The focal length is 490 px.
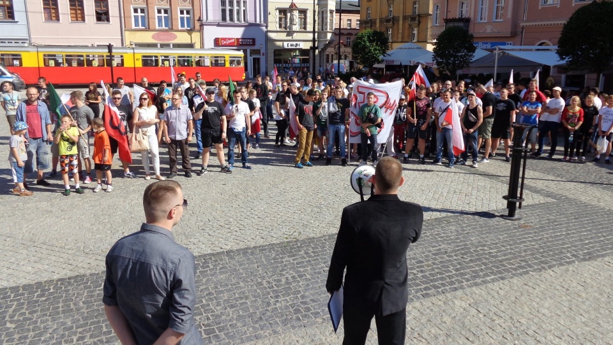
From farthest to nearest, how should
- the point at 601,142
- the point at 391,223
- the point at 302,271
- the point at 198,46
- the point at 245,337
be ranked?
the point at 198,46, the point at 601,142, the point at 302,271, the point at 245,337, the point at 391,223

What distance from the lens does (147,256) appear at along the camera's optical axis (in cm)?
244

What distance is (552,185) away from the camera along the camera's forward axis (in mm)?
9766

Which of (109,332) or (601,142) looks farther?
(601,142)

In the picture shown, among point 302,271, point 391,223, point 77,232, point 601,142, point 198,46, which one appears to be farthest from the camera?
point 198,46

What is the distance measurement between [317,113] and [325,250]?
17.8ft

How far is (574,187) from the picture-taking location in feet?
31.4

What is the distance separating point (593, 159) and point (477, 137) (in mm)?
3110

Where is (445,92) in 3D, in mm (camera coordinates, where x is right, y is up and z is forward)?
(3125, 1810, 11008)

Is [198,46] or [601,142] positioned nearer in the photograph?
[601,142]

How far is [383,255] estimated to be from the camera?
303 centimetres

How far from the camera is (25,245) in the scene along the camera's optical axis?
6512mm

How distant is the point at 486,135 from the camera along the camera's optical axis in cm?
1193

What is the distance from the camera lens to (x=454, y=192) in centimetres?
911

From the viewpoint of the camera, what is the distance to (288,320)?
15.1 ft

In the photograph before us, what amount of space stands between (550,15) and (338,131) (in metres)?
24.3

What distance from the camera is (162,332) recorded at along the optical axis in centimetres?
254

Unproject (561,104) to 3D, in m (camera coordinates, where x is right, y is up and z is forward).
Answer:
(6.30, 1.69, 12.09)

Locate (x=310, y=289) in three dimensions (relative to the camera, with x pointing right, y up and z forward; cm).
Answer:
(4, -125, 523)

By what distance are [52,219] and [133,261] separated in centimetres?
592

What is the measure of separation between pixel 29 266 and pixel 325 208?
14.1ft

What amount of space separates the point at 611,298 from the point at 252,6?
48.2m

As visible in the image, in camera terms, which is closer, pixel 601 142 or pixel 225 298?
pixel 225 298
